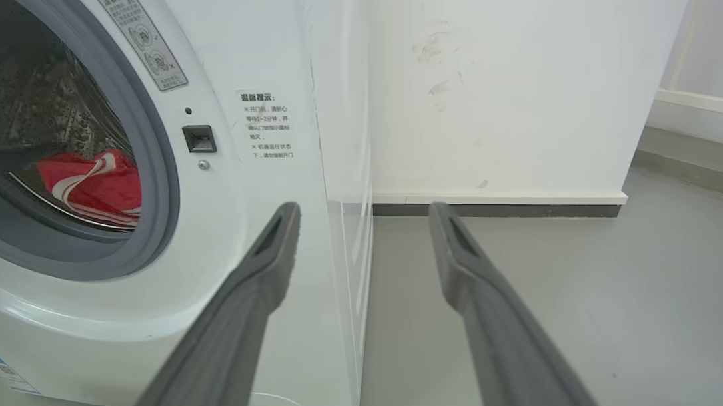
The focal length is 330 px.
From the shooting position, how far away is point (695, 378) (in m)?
0.53

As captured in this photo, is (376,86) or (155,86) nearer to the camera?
(155,86)

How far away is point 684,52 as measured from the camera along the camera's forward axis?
105.0 centimetres

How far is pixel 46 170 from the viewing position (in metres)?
0.43

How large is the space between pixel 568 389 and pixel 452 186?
885 mm

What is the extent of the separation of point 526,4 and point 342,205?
65.5 centimetres

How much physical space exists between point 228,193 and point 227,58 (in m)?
0.12

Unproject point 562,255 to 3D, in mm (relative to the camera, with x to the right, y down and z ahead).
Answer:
(490, 129, 797)

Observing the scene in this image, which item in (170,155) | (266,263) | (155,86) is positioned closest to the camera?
(266,263)

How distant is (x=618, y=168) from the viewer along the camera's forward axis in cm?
82.2

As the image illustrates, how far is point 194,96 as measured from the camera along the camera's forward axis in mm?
237

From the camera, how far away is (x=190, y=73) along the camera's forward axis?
0.745 ft

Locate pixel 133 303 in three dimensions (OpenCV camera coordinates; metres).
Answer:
(-0.270, 0.120, 0.382)

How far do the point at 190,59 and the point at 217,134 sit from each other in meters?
0.06

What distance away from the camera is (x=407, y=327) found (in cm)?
66.1

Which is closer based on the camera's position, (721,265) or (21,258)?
(21,258)

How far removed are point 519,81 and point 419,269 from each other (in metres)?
0.50

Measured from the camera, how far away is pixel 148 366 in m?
0.42

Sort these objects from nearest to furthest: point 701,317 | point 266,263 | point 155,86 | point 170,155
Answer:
1. point 266,263
2. point 155,86
3. point 170,155
4. point 701,317

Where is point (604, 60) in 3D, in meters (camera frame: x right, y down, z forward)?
(0.536, -0.316, 0.702)

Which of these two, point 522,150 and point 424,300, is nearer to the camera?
point 424,300

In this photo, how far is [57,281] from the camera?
1.241 feet

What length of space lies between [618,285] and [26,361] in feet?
3.59
